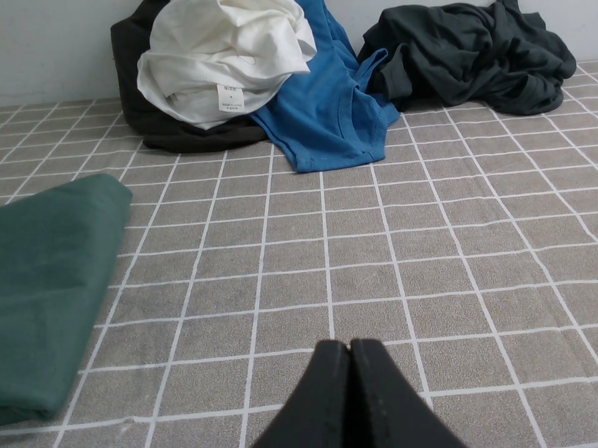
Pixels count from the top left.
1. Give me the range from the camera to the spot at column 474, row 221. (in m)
Around 0.433 meters.
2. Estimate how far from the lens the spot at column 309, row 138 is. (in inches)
Around 22.6 inches.
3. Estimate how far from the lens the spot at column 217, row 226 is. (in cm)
Around 46.6 centimeters.
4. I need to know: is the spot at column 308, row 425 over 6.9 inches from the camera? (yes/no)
No.
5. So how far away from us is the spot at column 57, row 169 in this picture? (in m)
Around 0.591 meters.
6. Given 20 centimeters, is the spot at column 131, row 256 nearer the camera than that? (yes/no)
No.
